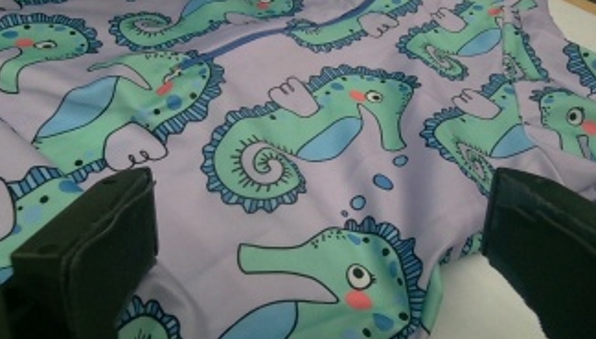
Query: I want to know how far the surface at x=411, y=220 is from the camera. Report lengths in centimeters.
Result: Approximately 14.2 cm.
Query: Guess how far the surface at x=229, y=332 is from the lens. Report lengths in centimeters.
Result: Roughly 11.3 cm.
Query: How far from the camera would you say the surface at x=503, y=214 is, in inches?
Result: Maybe 3.6 in.
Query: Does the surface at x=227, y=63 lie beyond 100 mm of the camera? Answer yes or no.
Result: yes
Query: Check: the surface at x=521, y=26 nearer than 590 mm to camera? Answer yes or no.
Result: yes
